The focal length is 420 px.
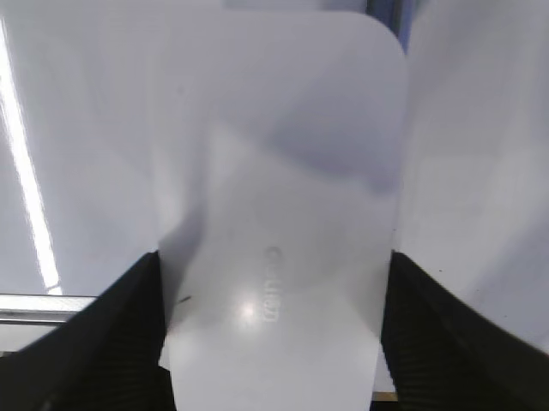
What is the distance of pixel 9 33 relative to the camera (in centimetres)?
18.0

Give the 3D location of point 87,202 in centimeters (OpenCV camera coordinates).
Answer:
(-9.5, 0.6, 21.4)

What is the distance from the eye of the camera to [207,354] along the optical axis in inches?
4.69

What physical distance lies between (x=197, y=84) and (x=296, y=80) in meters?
0.022

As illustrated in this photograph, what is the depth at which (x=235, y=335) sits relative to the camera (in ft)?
0.383

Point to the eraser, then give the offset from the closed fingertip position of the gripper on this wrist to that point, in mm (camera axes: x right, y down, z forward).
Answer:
(283, 215), offset (3, -19, -17)

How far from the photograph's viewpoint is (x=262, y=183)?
102mm

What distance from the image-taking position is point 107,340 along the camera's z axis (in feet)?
0.257

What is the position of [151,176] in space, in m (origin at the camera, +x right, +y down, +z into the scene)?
(-0.062, -0.006, 0.208)

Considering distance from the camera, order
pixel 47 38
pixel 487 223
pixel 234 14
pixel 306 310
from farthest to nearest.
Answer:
pixel 487 223, pixel 47 38, pixel 306 310, pixel 234 14

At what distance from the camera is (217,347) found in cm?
11.8

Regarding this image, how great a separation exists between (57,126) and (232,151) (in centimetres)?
13.5

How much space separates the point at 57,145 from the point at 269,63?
0.489 ft

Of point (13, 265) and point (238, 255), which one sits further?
point (13, 265)

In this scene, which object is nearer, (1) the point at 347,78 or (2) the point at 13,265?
(1) the point at 347,78

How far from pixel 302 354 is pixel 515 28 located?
0.162 meters

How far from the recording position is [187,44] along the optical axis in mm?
92

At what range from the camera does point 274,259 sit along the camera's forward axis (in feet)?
0.355
